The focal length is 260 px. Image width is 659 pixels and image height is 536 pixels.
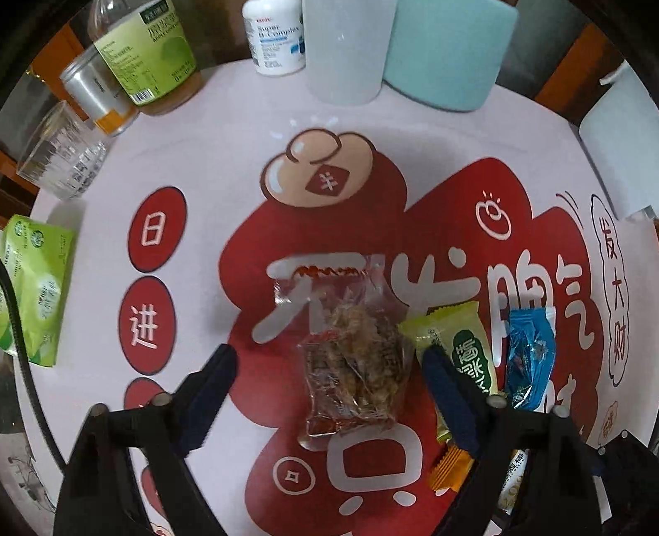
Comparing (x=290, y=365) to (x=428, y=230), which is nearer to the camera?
(x=290, y=365)

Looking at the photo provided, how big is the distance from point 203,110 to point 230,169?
85 mm

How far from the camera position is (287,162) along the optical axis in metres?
0.155

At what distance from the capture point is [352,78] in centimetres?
15.1

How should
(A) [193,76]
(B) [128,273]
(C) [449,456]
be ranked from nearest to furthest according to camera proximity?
(C) [449,456] < (B) [128,273] < (A) [193,76]

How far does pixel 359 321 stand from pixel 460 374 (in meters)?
0.049

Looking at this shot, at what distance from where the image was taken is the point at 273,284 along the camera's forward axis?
13.6cm

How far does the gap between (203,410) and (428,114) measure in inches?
9.38

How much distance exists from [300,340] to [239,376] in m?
0.040

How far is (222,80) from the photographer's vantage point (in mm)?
182

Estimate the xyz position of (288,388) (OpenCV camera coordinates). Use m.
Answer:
(-0.021, 0.063, 0.122)

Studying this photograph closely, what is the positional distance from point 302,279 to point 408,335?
63 mm

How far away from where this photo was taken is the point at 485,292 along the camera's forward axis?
5.38 inches

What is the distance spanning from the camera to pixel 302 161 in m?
0.155

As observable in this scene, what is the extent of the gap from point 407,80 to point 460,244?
13.6 centimetres

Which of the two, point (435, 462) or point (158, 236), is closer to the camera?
point (435, 462)

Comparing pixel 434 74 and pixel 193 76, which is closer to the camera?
pixel 434 74

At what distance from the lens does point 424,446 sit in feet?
0.373

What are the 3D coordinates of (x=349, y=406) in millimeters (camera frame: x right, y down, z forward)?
(9, 61, 100)

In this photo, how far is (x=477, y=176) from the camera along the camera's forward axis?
0.158m

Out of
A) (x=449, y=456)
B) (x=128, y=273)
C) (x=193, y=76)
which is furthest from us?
(x=193, y=76)

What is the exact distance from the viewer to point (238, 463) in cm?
10.9

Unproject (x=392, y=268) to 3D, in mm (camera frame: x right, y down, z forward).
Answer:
(35, 0, 139)
